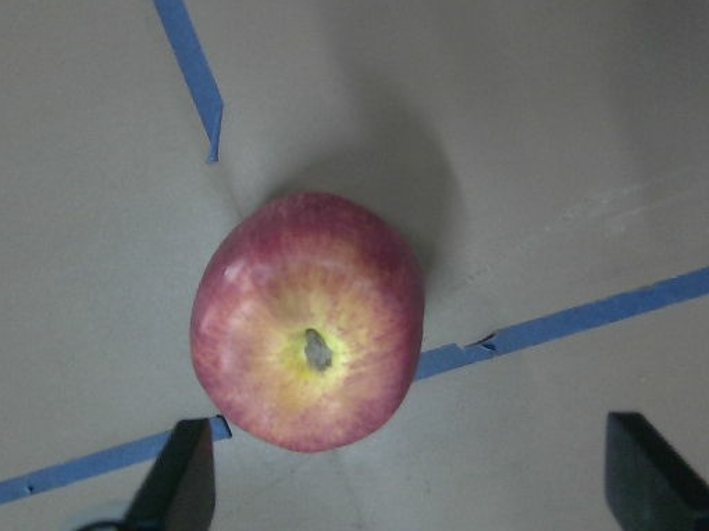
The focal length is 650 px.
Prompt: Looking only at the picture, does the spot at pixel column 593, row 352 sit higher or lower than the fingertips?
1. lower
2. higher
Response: 2.

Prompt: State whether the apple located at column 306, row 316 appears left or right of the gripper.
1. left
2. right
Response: 1.

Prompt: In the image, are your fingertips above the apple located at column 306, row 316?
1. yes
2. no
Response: 2.

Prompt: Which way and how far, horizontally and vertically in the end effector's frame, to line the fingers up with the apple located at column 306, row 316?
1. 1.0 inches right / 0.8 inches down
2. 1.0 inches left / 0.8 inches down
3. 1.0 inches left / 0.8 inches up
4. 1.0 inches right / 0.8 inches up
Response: 3.

